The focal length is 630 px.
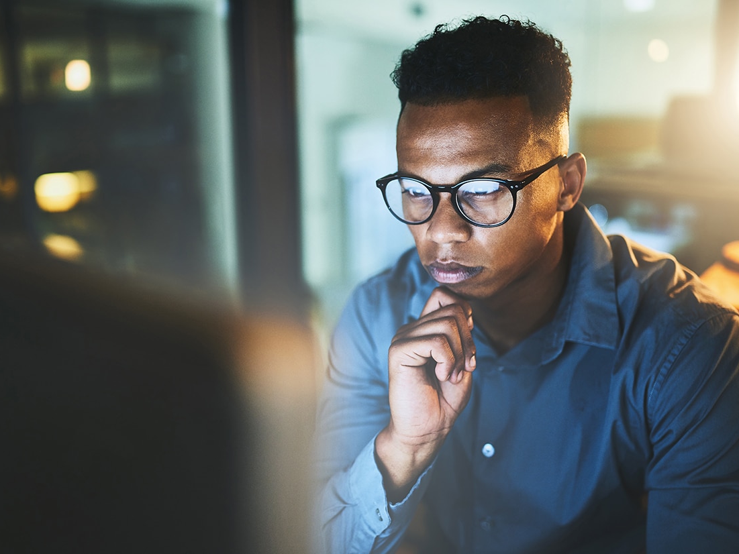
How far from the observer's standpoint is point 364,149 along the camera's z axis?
1091 millimetres

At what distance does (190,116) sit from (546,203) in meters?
3.11

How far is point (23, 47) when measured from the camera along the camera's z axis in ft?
11.0

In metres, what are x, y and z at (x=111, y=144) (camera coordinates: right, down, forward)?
(-1.46, -0.75, 3.57)

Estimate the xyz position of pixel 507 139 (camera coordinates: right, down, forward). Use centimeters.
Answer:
(13, -13, 59)

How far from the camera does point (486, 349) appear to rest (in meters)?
0.75

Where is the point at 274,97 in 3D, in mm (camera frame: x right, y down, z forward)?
(-326, -614, 2155)

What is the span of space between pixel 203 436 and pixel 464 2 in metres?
2.03

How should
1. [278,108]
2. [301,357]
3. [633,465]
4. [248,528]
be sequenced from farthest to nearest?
[301,357]
[278,108]
[248,528]
[633,465]

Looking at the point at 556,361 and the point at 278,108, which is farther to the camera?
the point at 278,108

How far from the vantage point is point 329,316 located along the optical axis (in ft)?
5.72

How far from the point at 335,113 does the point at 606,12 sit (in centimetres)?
144

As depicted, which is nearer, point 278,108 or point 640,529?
point 640,529

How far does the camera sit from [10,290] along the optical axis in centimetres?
365

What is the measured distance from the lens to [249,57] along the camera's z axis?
2.10 metres

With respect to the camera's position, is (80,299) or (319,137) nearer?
(319,137)

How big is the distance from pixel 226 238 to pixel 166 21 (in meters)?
1.32

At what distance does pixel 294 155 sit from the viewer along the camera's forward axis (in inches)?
88.9

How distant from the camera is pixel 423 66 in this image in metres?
0.62

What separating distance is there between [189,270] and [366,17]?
2323 millimetres

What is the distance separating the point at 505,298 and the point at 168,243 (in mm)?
3218

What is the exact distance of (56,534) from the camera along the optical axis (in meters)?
1.90

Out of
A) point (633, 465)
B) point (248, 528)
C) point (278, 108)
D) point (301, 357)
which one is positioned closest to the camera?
point (633, 465)
